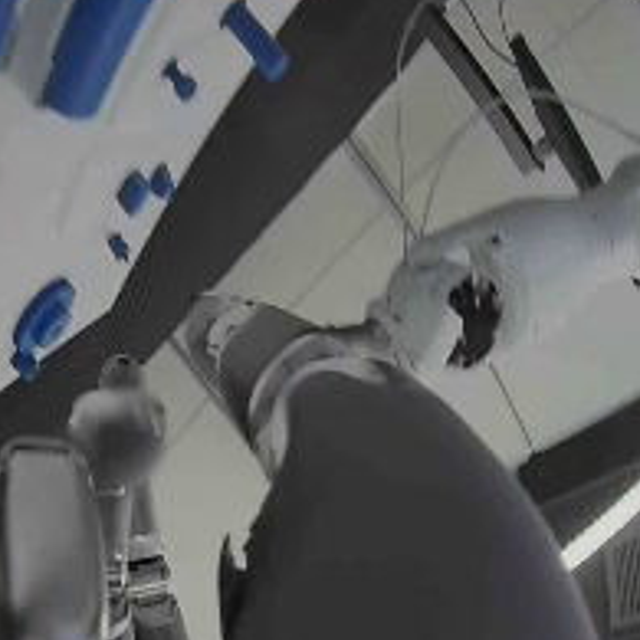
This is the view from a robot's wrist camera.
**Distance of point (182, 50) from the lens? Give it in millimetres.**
238 millimetres.

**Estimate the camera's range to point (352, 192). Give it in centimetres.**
175.7 centimetres.

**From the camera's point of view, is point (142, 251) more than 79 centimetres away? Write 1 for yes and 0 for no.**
0

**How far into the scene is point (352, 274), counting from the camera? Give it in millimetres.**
1837 millimetres.

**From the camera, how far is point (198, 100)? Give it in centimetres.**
30.7 centimetres.

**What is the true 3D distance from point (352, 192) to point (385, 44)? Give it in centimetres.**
96.6 centimetres.

